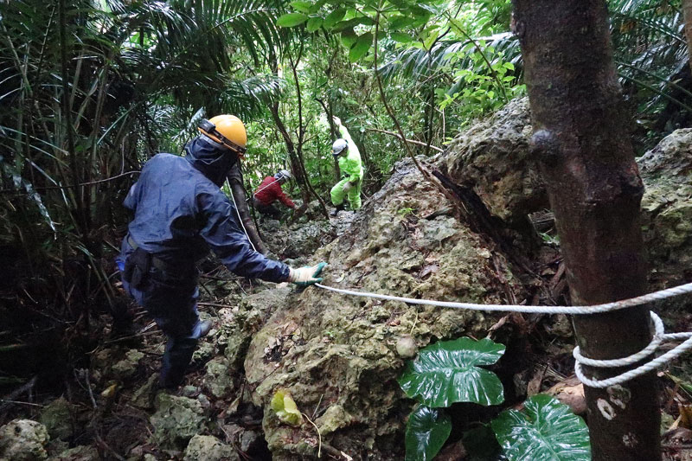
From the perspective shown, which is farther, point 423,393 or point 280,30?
point 280,30

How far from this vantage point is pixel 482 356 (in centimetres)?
145

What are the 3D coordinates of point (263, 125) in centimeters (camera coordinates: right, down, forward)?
(-154, -195, 690)

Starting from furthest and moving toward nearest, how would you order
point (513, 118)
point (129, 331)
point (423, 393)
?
point (129, 331)
point (513, 118)
point (423, 393)

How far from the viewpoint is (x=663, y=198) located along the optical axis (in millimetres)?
1865

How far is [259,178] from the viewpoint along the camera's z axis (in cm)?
809

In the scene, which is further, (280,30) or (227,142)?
(280,30)

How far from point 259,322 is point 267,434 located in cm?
92

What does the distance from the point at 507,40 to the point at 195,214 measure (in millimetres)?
3456

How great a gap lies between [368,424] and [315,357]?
1.33 feet

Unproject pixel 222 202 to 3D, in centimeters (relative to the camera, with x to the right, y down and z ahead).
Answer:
(-73, -16, 220)

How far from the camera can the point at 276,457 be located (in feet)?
5.22

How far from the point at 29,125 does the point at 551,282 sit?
3826mm

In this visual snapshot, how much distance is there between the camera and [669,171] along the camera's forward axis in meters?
2.00

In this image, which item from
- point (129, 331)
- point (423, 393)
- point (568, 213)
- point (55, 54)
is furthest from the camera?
point (129, 331)

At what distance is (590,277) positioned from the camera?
74 centimetres

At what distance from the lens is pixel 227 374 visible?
253 cm

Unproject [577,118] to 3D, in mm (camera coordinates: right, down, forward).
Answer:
(420, -204, 674)

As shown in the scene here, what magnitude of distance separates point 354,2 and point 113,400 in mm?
2945

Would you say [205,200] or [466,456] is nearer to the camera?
[466,456]

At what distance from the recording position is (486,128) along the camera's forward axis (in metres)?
2.22

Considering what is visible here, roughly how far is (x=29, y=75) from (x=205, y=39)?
138cm

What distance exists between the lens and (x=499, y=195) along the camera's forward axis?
205cm
